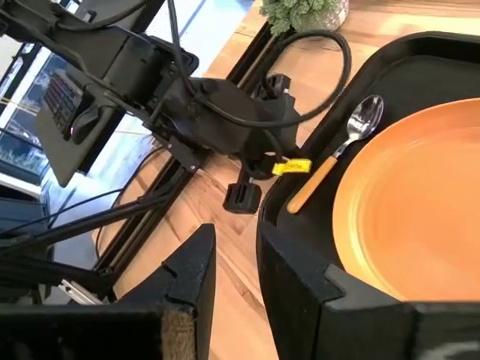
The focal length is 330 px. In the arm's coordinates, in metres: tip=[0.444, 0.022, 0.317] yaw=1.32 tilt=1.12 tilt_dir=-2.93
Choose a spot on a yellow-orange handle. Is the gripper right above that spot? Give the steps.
Yellow-orange handle: pixel (296, 203)
Where the gripper would land: (444, 335)
Offset right in the picture: about -0.121 m
Offset up in the picture: about 0.182 m
Picture right, in the arm's axes = (cos(yaw), sin(yaw)) = (cos(1.32), sin(1.32)) = (0.248, 0.969)
Picture up, in the arm's axes = (-sin(yaw), cos(yaw)) = (-0.969, 0.248)
Move = offset right * picture right + offset up * picture up = -0.121 * (0.248, 0.969) + 0.182 * (-0.969, 0.248) = (-0.206, -0.072) m
Target = tip + move = (0.444, 0.022) + (-0.206, -0.072) = (0.238, -0.050) m
Distance to move = sqrt((-0.206)^2 + (-0.072)^2) = 0.218 m
Lined up (within 0.02 m)? 0.218 >= 0.02, so no
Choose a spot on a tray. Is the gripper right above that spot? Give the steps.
Tray: pixel (436, 68)
Where the gripper would land: (444, 335)
Offset right in the picture: about 0.096 m (as if seen from straight overhead; perspective puts the point's pixel left of the landing spot)
Offset up in the picture: about 0.303 m
Picture right, in the arm's axes = (cos(yaw), sin(yaw)) = (cos(1.32), sin(1.32)) = (0.248, 0.969)
Picture up, in the arm's axes = (-sin(yaw), cos(yaw)) = (-0.969, 0.248)
Move = offset right * picture right + offset up * picture up = 0.096 * (0.248, 0.969) + 0.303 * (-0.969, 0.248) = (-0.270, 0.168) m
Target = tip + move = (0.444, 0.022) + (-0.270, 0.168) = (0.174, 0.190) m
Distance to move = sqrt((-0.270)^2 + 0.168^2) = 0.318 m
Lined up (within 0.02 m)? 0.318 >= 0.02, so no
